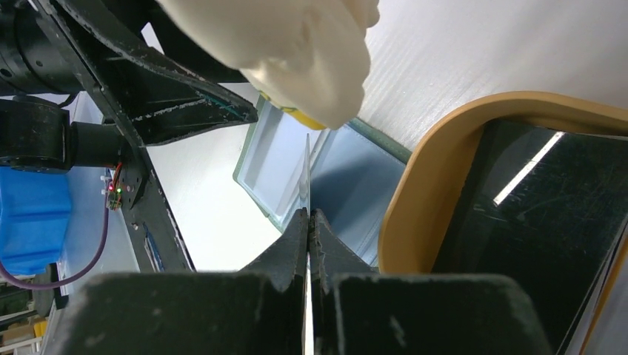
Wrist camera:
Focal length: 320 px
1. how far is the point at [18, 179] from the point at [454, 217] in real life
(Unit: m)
0.835
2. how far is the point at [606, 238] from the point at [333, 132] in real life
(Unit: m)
0.140
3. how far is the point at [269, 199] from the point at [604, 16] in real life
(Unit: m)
0.207
